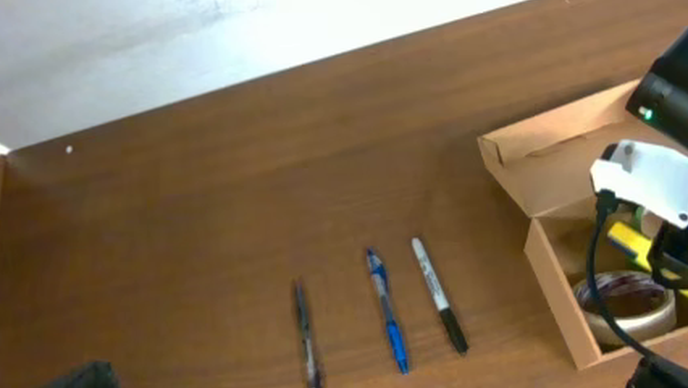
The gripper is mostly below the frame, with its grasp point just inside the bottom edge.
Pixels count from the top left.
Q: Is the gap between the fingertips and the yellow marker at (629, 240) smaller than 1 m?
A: yep
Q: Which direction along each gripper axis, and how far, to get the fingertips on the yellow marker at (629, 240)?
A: right: 0.216 m; down: 0.159 m; forward: 0.324 m
